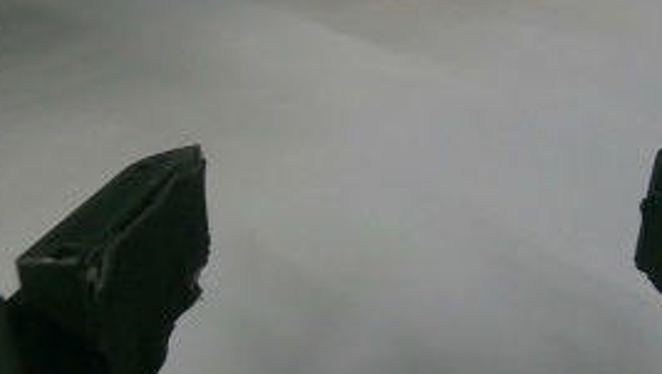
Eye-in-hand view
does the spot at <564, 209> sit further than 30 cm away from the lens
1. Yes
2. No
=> 2.
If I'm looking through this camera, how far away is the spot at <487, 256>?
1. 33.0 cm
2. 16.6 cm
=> 2.
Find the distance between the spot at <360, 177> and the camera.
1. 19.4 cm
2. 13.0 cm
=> 1.
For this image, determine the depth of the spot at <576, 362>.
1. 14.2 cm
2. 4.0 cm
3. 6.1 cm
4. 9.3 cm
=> 1.
